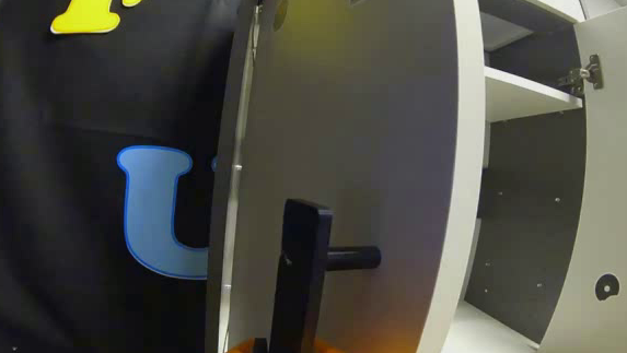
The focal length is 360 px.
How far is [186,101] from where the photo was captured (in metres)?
0.663

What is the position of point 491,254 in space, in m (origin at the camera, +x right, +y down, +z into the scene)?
(0.374, 0.178, 0.646)

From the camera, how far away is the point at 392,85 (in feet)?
0.443

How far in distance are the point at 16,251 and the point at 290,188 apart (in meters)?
0.750

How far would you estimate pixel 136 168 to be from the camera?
63.9 centimetres

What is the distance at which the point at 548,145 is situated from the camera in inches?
20.31

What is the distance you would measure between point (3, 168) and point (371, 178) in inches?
31.62

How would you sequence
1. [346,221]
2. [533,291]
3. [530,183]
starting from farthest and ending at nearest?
[530,183] → [533,291] → [346,221]

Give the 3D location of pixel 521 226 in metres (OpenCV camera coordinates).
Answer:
(0.393, 0.102, 0.570)

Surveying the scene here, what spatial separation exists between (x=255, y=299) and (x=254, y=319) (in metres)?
0.019

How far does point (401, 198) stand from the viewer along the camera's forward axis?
0.412 feet

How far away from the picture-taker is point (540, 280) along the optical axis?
0.487 m

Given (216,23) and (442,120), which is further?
(216,23)

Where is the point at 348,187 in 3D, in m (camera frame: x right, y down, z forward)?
(0.016, 0.006, 0.157)

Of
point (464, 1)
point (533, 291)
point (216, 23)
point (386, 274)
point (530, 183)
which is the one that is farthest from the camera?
point (216, 23)

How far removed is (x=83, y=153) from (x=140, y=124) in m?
0.142

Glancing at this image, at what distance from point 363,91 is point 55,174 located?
70.9cm

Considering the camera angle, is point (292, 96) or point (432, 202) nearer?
point (432, 202)

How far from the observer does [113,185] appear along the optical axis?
627mm

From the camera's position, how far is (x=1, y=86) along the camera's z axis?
1.738 ft

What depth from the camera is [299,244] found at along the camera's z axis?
114mm

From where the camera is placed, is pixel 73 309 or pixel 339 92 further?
pixel 73 309
